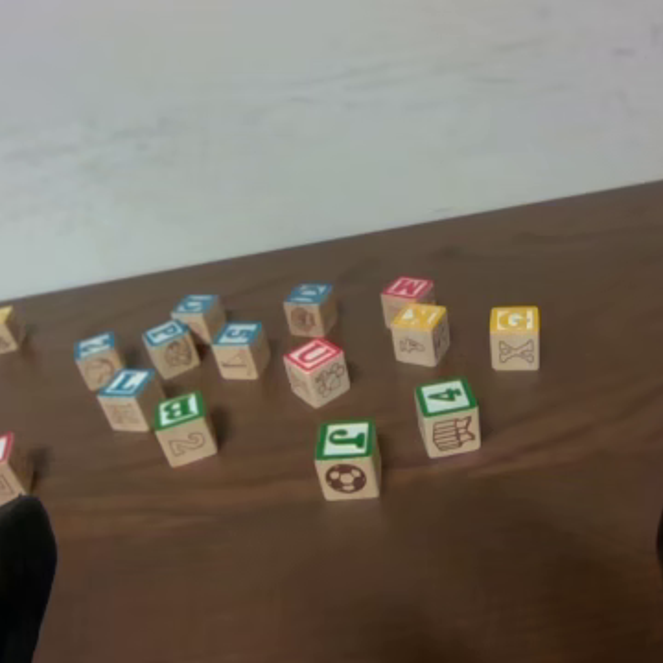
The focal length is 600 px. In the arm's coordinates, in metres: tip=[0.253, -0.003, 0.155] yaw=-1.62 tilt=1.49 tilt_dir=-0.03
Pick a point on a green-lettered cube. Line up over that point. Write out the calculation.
Green-lettered cube: at (347, 459)
Where the gripper would land: below the image
Offset right in the image ≈ -0.023 m
Offset up in the image ≈ 0.168 m
Image right, in the arm's axes = (cos(yaw), sin(yaw)) = (cos(-1.62), sin(-1.62)) = (-0.049, -0.999)
Image up, in the arm's axes = (-sin(yaw), cos(yaw)) = (0.999, -0.049)
Move = offset right × image right + offset up × image up = -0.023 × (-0.049, -0.999) + 0.168 × (0.999, -0.049) = (0.169, 0.015) m
Goal = tip + move = (0.253, -0.003) + (0.169, 0.015) = (0.422, 0.012) m
Length of the move = √(0.169² + 0.015²) = 0.170 m
Lined up before the move (within 0.02 m)? 0.170 ≥ 0.02, so no
